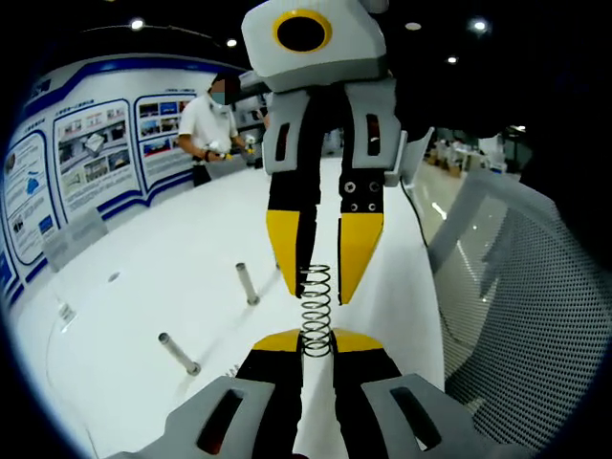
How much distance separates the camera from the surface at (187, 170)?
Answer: 213.3 cm
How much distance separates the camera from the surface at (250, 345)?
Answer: 18.2 cm
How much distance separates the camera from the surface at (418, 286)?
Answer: 23.6 cm
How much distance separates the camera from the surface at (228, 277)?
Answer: 28.9 cm
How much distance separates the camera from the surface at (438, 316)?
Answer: 18.7 cm
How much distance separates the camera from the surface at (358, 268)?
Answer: 9.3 cm
